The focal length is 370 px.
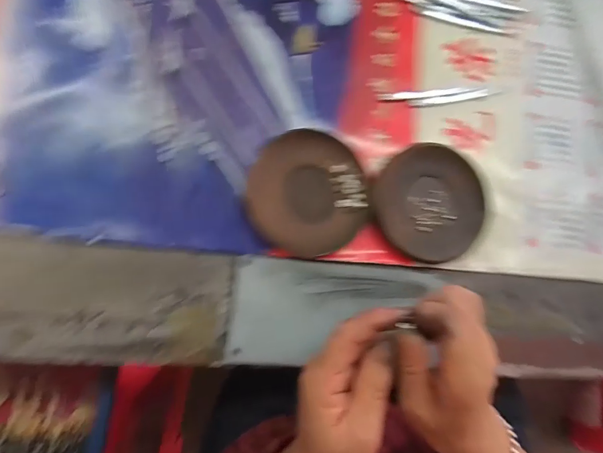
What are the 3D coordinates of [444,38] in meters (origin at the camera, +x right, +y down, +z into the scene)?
(0.152, -0.200, 0.390)

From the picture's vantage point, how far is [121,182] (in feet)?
1.075

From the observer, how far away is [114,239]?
32.2cm

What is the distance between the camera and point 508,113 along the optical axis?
383 millimetres

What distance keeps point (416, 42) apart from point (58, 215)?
0.386 meters

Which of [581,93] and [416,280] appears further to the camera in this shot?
[581,93]

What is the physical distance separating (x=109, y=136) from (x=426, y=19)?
34.0cm

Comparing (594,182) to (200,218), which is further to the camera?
(594,182)

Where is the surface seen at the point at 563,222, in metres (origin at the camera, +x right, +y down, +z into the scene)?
(0.280, -0.004, 0.393)

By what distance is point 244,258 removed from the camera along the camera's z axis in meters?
0.329

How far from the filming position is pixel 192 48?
0.351 m

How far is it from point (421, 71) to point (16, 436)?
2.110ft

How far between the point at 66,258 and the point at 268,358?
0.641 ft

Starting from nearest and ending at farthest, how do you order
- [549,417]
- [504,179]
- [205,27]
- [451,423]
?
[451,423]
[205,27]
[504,179]
[549,417]

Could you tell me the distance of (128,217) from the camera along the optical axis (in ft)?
1.071

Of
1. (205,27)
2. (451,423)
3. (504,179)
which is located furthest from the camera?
(504,179)

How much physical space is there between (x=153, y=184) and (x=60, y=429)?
35.8 cm

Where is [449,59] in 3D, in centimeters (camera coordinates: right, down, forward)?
(15.8, -17.8, 39.2)

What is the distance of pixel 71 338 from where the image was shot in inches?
12.43

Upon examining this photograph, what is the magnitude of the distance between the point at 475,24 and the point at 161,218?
0.380 m

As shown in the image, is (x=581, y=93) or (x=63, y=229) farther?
(x=581, y=93)

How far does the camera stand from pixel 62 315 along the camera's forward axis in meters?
0.316

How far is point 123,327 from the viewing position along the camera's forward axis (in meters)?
0.323
